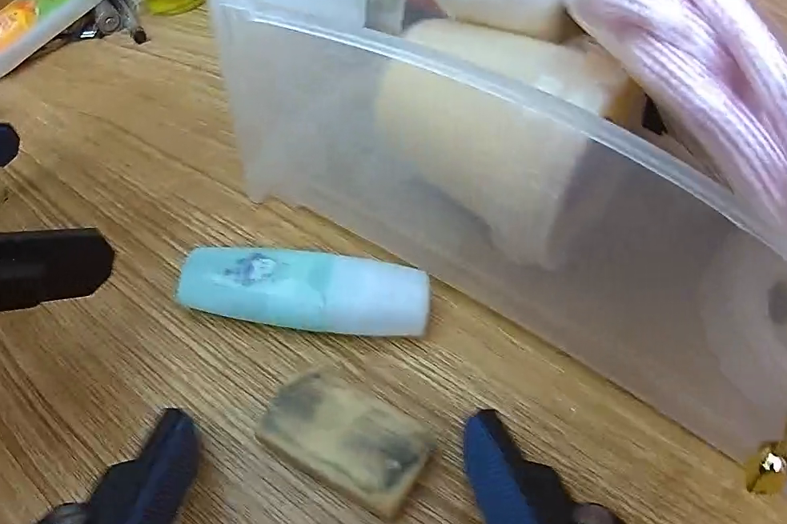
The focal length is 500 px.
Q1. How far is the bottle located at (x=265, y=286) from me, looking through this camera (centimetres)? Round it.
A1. 13 cm

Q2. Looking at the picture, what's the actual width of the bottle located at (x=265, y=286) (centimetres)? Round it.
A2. 2 cm

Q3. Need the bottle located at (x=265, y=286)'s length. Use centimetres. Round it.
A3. 7 cm

